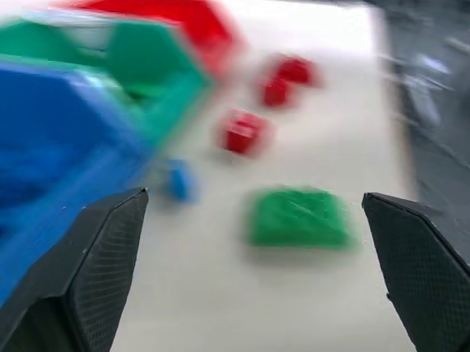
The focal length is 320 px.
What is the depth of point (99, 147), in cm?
21.4
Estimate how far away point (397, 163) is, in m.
0.26
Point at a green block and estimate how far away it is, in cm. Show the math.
Position in the image: (299, 217)
Opposite edges: (249, 216), (349, 220)
Apparent size = √((349 - 249)² + (220 - 216)²) = 100 px
Actual size ≈ 6.1 cm
Distance from the camera = focal length × actual size / apparent size = 320 × 6.1 / 100 = 19.5 cm
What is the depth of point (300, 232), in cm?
18.7
